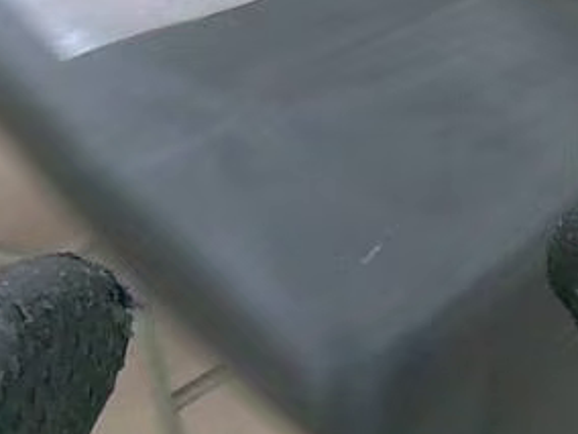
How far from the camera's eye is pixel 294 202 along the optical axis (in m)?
0.187

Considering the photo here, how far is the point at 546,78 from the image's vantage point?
0.238 m

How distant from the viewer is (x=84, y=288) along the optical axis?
92mm

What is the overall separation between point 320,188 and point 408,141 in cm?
3.1

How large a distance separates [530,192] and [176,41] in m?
0.103

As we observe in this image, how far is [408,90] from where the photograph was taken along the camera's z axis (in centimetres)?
22.4

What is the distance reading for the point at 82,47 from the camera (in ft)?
0.710

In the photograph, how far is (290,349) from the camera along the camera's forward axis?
6.30 inches

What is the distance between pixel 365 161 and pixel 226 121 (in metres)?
0.036

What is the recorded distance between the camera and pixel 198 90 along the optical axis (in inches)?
8.28

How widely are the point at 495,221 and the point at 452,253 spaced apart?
0.055 ft

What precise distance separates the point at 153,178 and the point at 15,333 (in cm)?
11.2

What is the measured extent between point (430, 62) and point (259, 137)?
65 millimetres

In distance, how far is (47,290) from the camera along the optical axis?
8.5cm

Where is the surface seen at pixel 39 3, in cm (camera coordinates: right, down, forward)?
(-7.0, -6.0, 22.9)

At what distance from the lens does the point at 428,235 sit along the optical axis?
186 mm

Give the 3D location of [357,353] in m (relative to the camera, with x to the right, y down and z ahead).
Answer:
(0.013, 0.027, 0.161)

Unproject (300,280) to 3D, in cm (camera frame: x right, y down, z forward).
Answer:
(0.2, 1.3, 17.1)
